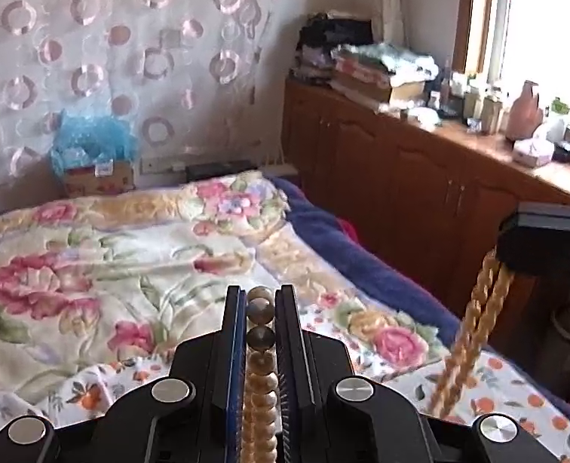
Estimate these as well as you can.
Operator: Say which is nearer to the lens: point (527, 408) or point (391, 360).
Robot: Point (527, 408)
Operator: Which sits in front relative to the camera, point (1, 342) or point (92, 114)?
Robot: Point (1, 342)
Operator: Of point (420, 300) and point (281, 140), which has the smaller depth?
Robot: Point (420, 300)
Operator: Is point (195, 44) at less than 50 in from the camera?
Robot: No
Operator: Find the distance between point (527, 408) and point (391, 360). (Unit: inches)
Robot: 17.9 in
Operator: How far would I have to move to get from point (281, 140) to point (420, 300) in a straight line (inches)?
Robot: 59.2 in
